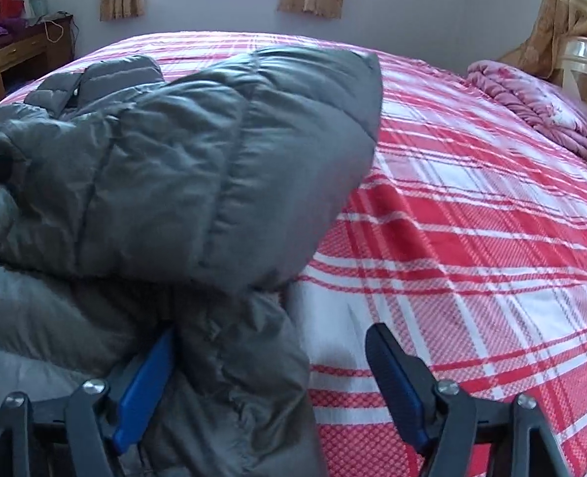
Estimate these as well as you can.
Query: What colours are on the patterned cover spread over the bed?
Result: Red and white
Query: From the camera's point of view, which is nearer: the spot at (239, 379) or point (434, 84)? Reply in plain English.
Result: Of the spot at (239, 379) and point (434, 84), the lower depth value goes to the spot at (239, 379).
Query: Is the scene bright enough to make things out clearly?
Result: Yes, it's well lit
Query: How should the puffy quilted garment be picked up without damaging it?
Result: Pinch a fold of the fabric gently and lift slowly so the thin shell doesn't snag or tear.
